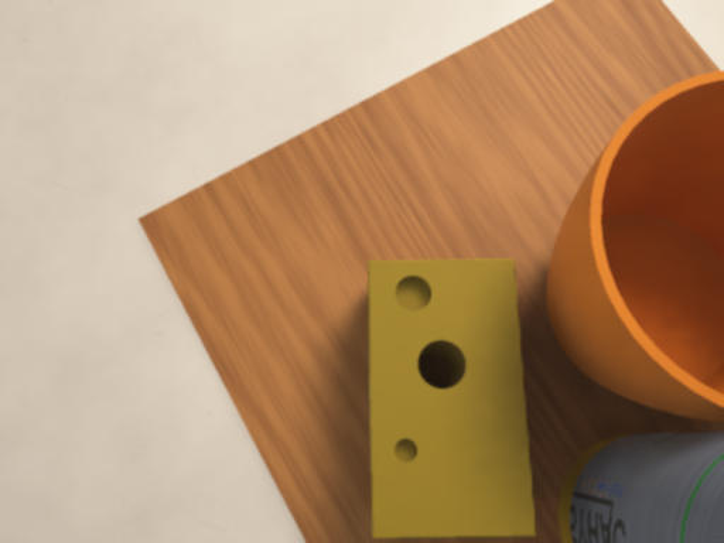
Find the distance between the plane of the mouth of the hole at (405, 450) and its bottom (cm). approx. 0.4 centimeters
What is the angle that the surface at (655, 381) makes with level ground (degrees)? approx. 88°
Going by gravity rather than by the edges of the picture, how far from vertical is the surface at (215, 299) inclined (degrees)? approx. 90°
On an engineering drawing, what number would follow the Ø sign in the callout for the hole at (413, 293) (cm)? approx. 1.4 centimeters
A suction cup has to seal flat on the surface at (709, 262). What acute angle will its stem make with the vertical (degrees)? approx. 0°
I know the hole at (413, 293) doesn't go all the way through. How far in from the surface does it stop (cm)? approx. 0.5 centimeters
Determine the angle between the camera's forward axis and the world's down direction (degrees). approx. 15°
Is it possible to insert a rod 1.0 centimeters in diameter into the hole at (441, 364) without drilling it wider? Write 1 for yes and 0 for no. 1
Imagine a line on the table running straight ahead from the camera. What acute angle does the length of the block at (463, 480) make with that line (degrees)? approx. 0°
